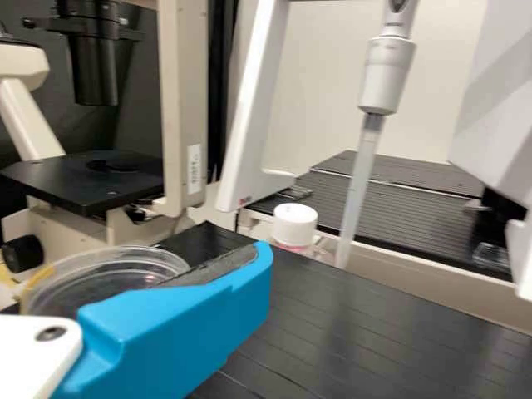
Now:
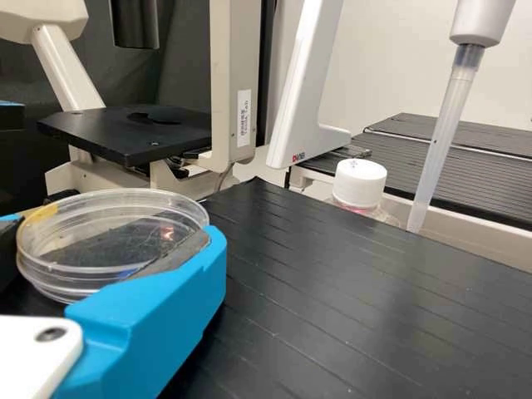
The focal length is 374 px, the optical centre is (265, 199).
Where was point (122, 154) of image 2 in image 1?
[80, 204]
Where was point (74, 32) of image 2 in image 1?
[34, 83]
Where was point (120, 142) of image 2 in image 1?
[78, 193]
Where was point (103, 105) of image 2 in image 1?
[63, 153]
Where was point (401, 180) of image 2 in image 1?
[336, 219]
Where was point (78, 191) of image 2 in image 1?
[36, 237]
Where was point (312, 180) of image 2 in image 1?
[258, 221]
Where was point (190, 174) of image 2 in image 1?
[146, 217]
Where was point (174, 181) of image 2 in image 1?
[131, 225]
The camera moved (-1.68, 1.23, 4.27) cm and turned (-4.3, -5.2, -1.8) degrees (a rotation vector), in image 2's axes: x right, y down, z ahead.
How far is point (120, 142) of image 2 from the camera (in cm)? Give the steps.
Match in image 1: (78, 193)
Lens distortion: small
Without the rotation = (78, 193) rotated by (4.3, 5.2, 1.8) degrees = (119, 160)
Shift in y = 160 - 142 = 18 px
Pixels from centre = 160 - 199 = -39 px
Depth = (focal length * move down - pixels from centre * move ahead) / shift = (374 * 1.23 - (-39) * 4.27) / 18 = (460.02 - (-166.53)) / 18 = 626.55 / 18 = 34.8 cm
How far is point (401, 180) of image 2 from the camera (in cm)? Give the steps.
Match in image 1: (336, 219)
Lens distortion: small
Without the rotation = (336, 219) rotated by (4.3, 5.2, 1.8) degrees = (372, 194)
Shift in x = 372 - 401 = -29 px
Pixels from centre = 372 - 265 = 107 px
Depth = (focal length * move right - pixels from centre * move ahead) / shift = (374 * (-1.68) - 107 * 4.27) / (-29) = (-628.32 - 456.89) / (-29) = -1085.21 / (-29) = 37.4 cm
